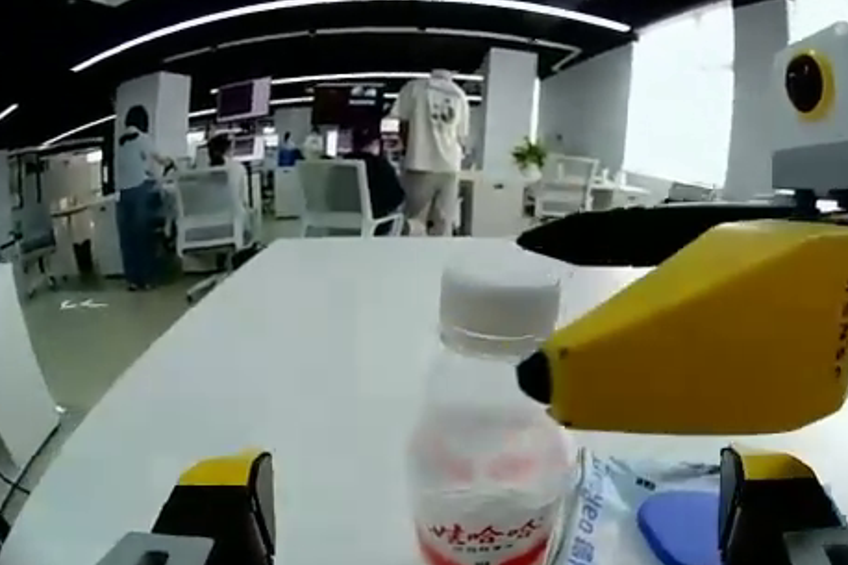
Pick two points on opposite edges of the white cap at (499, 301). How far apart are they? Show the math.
Actual span ≈ 3.0 cm
Edges: (441, 301), (558, 301)
Apparent span = 558 - 441 = 117 px
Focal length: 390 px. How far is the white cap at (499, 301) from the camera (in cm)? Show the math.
Depth = focal length × actual span / apparent span = 390 × 3.0 / 117 = 10.0 cm
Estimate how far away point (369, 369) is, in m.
0.372
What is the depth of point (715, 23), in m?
2.454
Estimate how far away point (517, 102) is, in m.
5.176
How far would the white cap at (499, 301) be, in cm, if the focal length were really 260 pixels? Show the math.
Depth = focal length × actual span / apparent span = 260 × 3.0 / 117 = 6.7 cm
